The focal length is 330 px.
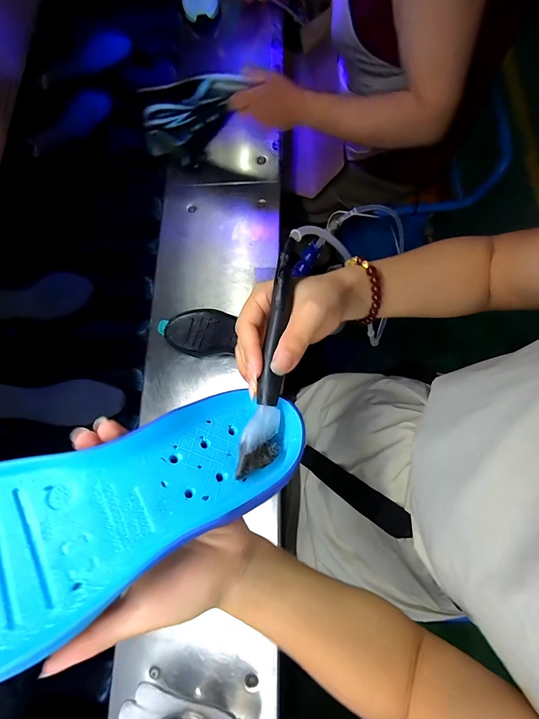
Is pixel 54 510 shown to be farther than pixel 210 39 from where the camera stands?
No

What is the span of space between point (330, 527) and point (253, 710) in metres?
0.264

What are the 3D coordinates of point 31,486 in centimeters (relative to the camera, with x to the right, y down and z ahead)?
(-13.8, 7.4, 19.1)

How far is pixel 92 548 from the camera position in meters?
0.183

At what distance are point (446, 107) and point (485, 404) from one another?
1.677 ft

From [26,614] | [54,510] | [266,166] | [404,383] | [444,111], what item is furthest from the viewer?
[266,166]

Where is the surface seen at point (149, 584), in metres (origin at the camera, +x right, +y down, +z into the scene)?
(-0.072, 0.135, 0.193)

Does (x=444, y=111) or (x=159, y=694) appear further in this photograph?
(x=444, y=111)

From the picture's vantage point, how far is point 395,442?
14.83 inches

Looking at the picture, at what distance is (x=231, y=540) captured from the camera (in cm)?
22.1

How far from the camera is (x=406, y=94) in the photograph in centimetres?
51.1

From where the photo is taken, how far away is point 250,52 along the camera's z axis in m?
0.879

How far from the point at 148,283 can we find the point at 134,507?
1.892ft

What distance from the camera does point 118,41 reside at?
0.706m

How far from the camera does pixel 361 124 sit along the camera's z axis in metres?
0.548

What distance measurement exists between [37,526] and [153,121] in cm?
69.4

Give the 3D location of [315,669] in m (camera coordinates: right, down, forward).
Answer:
(0.034, 0.228, 0.234)

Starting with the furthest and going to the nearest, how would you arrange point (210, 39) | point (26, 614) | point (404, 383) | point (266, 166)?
point (210, 39) > point (266, 166) > point (404, 383) > point (26, 614)

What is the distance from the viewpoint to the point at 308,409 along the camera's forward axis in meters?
0.580

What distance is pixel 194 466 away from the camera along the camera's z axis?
0.223 metres

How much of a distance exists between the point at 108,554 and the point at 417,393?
0.366m

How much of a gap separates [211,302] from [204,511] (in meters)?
0.446

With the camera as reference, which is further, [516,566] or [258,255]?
[258,255]
